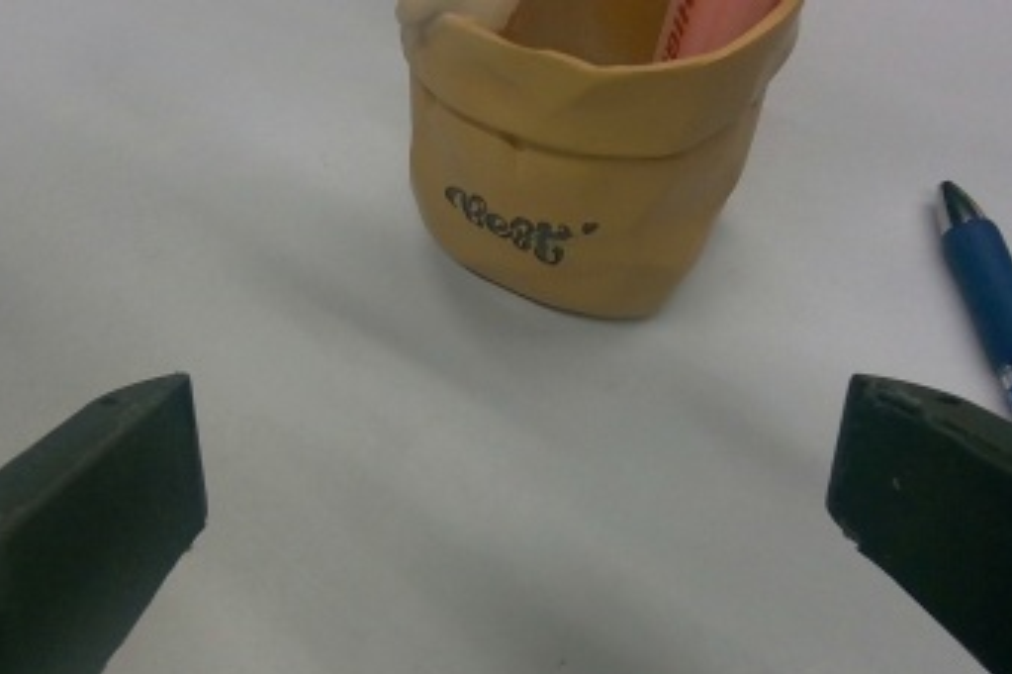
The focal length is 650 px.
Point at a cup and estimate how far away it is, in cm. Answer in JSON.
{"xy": [580, 164], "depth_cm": 12.3}
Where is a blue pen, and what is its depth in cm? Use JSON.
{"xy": [1004, 319], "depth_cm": 14.5}
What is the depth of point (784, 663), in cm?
12.5
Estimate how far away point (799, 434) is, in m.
0.147
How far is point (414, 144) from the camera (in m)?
0.155
